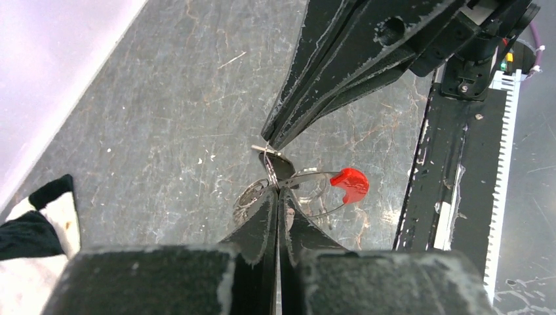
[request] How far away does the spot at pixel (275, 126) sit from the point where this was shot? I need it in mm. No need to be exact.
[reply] 136 mm
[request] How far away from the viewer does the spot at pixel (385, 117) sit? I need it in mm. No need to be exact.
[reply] 485 mm
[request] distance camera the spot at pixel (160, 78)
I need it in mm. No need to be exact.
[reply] 610 mm
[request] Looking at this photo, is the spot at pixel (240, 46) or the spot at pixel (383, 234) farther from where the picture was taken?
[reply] the spot at pixel (240, 46)
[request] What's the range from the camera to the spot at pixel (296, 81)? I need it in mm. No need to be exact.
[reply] 118 mm
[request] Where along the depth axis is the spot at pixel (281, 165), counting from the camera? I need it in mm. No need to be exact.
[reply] 167 mm
